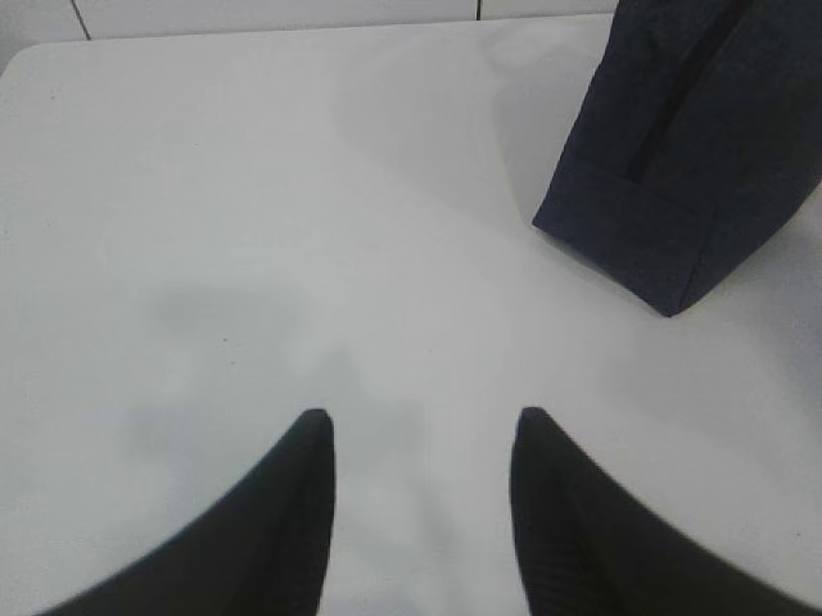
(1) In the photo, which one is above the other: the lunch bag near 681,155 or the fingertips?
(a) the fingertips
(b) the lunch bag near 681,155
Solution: b
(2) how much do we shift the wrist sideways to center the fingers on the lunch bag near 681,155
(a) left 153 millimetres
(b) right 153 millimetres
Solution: b
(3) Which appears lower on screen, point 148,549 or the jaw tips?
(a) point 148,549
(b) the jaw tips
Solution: a
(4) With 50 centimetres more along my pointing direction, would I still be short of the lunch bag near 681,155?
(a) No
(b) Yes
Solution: a
